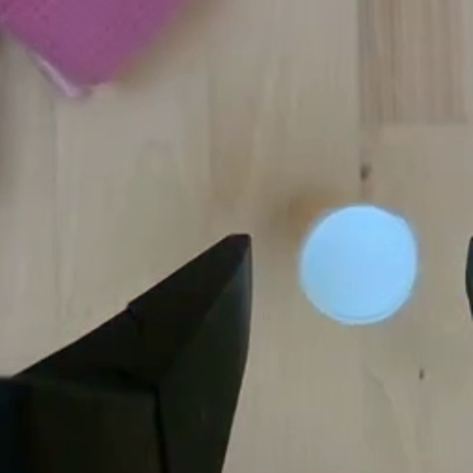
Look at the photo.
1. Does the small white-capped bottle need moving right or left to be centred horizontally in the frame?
Left
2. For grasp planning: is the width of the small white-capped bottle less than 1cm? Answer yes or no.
No
